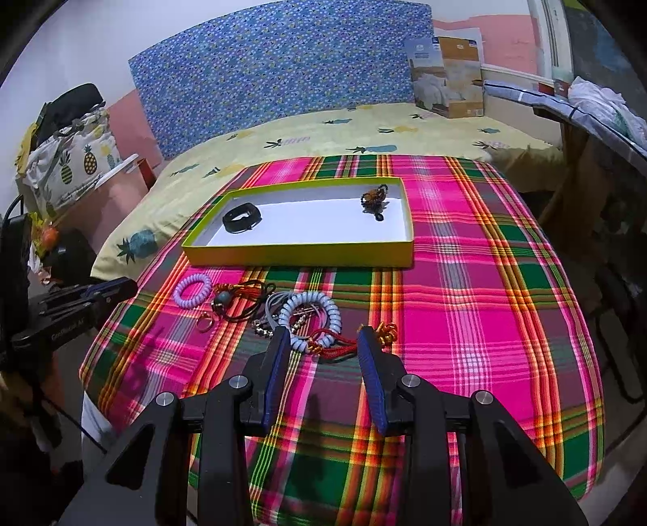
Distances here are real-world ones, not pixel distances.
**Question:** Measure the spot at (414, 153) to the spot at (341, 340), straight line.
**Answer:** ~26.8 inches

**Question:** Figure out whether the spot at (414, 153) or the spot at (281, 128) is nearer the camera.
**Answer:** the spot at (414, 153)

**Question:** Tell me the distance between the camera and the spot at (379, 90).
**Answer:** ~50.2 inches

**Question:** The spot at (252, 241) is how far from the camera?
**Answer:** ~12.6 inches

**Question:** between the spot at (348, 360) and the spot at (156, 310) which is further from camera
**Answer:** the spot at (156, 310)

